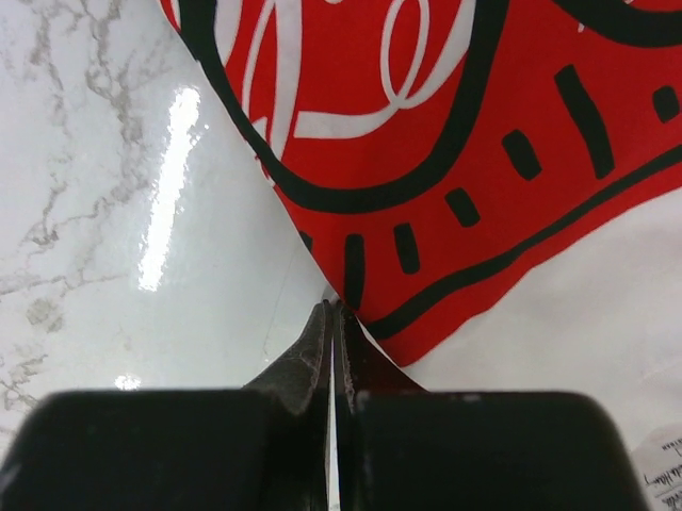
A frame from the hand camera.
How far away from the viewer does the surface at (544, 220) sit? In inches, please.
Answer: 5 inches.
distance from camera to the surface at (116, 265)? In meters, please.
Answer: 0.14 meters.
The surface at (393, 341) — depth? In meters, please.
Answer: 0.16 meters.
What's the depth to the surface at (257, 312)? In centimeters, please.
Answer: 15 centimeters.
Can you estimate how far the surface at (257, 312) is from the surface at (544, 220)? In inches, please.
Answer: 4 inches.
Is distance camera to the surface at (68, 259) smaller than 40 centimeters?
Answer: Yes.
